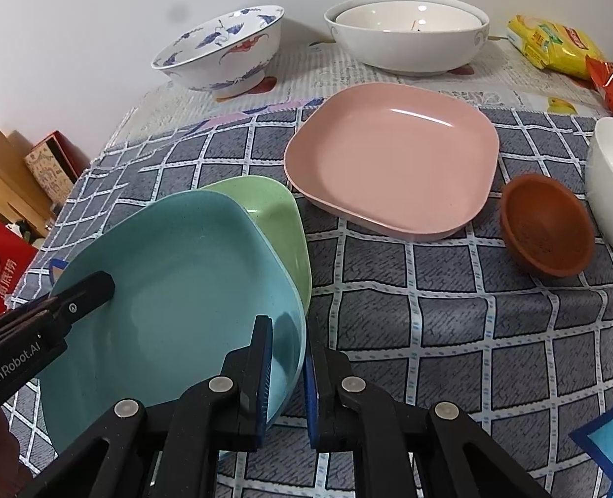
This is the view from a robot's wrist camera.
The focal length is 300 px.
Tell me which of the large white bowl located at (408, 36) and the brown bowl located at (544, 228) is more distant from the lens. the large white bowl
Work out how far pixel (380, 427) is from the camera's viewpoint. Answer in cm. roughly 6.1 centimetres
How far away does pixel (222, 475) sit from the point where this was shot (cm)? roughly 12.7 centimetres
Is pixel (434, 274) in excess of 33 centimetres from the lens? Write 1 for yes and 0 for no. 0
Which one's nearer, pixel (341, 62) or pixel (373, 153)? pixel (373, 153)
